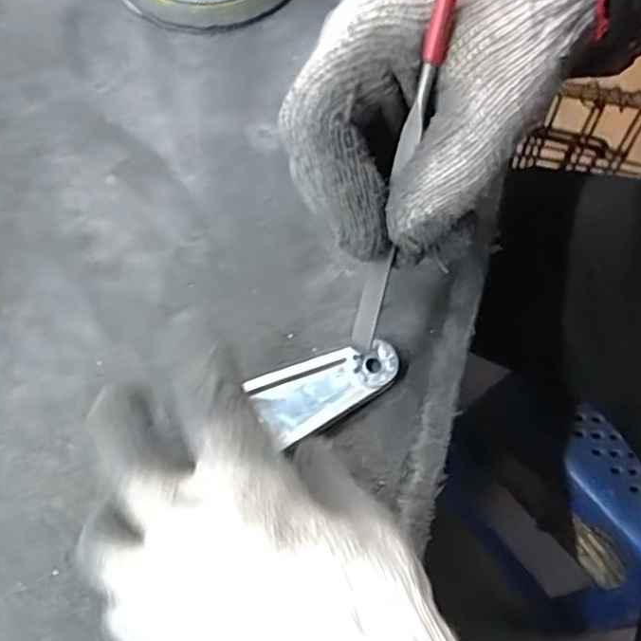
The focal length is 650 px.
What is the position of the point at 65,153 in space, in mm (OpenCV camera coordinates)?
(-138, -88, 381)

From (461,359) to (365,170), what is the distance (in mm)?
121

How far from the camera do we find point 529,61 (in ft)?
0.809

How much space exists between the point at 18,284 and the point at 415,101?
0.225m

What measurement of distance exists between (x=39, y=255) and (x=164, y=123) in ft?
0.331

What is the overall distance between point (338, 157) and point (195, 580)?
154 millimetres

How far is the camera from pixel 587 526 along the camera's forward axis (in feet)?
1.827

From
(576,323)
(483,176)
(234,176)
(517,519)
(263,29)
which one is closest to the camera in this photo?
(483,176)

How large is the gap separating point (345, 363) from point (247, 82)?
0.186 metres

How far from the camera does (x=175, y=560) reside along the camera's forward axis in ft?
0.719

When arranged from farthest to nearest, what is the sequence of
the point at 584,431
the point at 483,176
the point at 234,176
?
the point at 584,431 > the point at 234,176 > the point at 483,176

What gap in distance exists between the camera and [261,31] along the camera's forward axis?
413 millimetres

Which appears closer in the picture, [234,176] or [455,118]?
[455,118]

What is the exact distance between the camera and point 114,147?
0.380m

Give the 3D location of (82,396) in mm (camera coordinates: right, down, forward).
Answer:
(-116, 40, 320)

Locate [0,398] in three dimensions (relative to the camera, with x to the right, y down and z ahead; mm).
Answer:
(-156, 41, 323)

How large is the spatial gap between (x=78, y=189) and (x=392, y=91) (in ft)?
0.666

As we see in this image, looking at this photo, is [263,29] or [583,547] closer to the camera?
[263,29]

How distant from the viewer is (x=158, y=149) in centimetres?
37.9

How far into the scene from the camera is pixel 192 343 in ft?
1.085

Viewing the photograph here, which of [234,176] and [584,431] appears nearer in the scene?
[234,176]

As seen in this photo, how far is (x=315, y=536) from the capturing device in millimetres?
202

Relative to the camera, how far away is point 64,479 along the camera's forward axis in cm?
30.4
